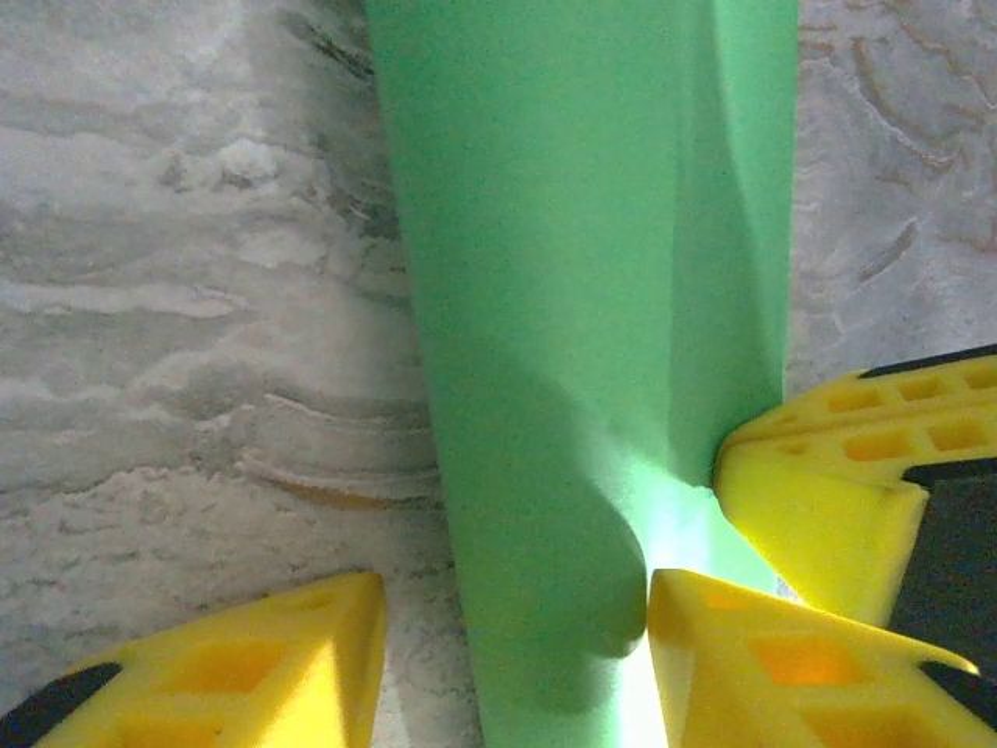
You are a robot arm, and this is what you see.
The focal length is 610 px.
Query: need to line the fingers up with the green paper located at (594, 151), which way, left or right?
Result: Right
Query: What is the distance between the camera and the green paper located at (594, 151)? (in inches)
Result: Approximately 3.2 inches
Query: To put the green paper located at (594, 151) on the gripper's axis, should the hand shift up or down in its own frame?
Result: Up
